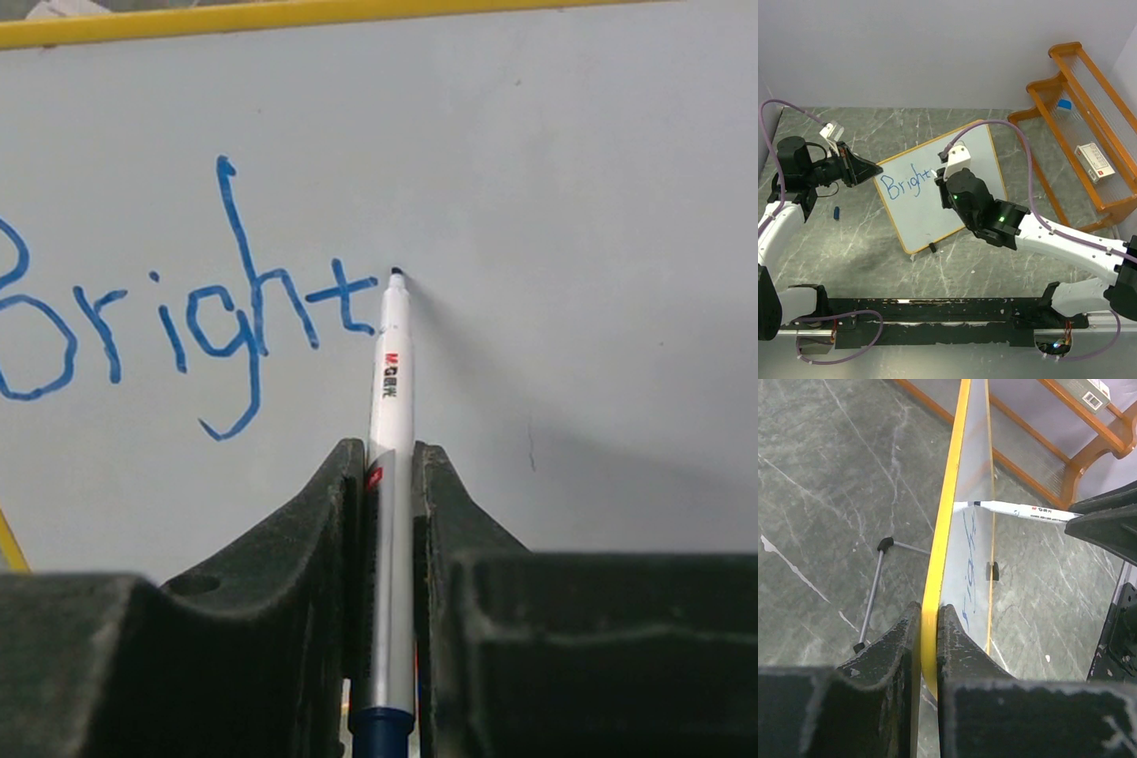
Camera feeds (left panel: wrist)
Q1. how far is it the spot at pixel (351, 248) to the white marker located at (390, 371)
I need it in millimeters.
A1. 52

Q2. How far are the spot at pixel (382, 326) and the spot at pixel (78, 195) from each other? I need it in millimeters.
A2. 93

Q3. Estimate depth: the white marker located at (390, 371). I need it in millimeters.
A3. 163

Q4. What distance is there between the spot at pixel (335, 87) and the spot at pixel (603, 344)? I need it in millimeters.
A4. 111

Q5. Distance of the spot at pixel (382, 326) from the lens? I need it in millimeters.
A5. 179

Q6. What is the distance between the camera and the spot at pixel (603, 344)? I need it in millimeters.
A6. 214

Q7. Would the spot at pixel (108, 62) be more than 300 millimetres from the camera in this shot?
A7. no

